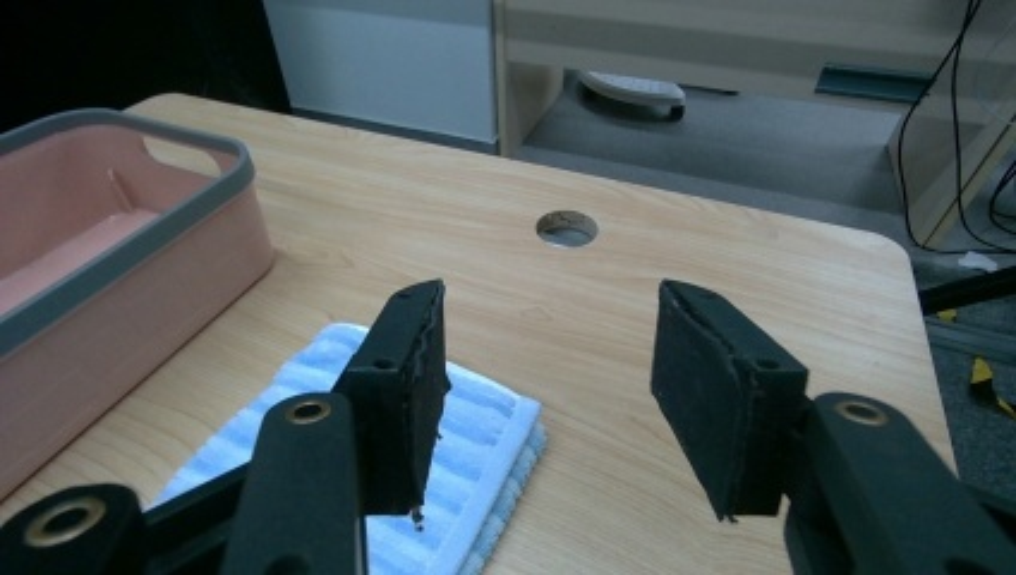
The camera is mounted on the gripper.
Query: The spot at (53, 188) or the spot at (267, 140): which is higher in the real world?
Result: The spot at (53, 188).
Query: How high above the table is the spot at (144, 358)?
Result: 0.6 inches.
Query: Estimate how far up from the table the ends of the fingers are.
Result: 6.7 inches.
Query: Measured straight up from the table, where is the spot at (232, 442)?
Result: 0.8 inches.
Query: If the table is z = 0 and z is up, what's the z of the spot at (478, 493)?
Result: 0.7 inches.
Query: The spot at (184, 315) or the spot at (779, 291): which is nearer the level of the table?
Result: The spot at (779, 291).
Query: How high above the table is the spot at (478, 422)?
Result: 0.8 inches.
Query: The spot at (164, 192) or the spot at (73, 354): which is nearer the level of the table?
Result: The spot at (164, 192).
